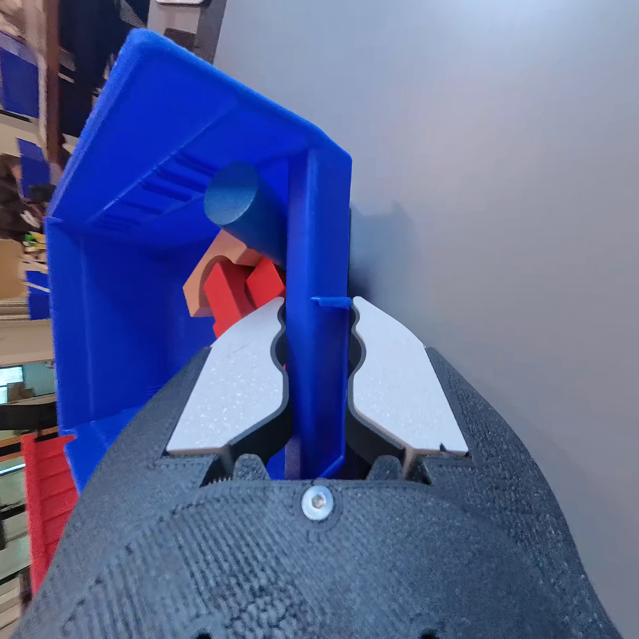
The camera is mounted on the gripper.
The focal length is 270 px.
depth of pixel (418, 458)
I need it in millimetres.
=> 62 millimetres
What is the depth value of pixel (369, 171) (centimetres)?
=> 14.1 centimetres
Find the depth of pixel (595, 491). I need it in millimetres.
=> 90 millimetres
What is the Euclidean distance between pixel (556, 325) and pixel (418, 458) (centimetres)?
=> 7.6 centimetres
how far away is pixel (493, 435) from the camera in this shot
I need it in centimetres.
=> 6.6 centimetres
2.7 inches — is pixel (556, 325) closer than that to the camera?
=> no
